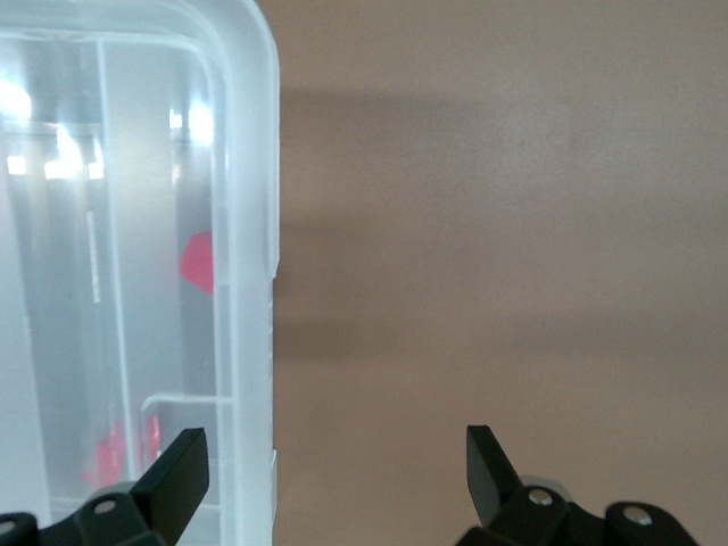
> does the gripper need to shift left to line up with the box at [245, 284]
yes
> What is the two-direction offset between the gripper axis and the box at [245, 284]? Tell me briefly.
Move 37mm left and 54mm up.
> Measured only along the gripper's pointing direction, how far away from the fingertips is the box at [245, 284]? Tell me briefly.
Around 15mm to go.
